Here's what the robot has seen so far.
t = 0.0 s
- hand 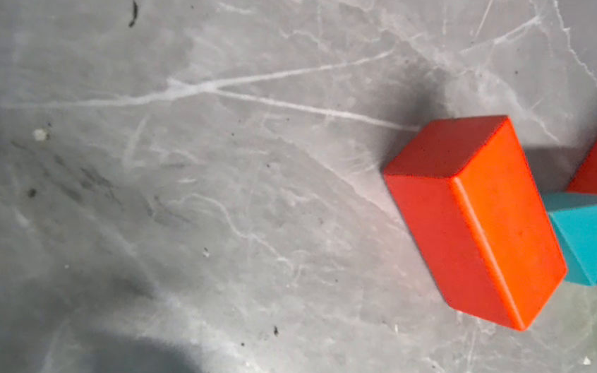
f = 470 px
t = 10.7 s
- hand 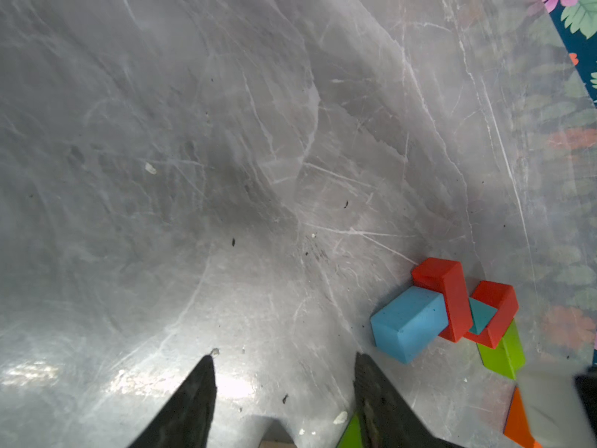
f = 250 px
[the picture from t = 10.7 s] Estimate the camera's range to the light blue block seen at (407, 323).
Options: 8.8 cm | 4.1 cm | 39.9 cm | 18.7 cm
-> 18.7 cm
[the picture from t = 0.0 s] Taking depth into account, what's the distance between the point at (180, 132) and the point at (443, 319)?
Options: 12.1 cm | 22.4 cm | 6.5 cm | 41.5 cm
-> 12.1 cm
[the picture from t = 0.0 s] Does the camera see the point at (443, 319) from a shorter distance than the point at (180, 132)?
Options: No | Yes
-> No
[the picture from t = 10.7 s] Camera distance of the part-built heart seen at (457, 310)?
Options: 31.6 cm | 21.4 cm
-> 21.4 cm
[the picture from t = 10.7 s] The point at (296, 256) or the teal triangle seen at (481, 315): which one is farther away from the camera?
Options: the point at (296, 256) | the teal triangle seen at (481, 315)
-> the teal triangle seen at (481, 315)
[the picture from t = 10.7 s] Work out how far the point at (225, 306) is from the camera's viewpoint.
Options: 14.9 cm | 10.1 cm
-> 14.9 cm
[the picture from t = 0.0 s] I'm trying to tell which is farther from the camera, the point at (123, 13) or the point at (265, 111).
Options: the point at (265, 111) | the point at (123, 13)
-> the point at (265, 111)
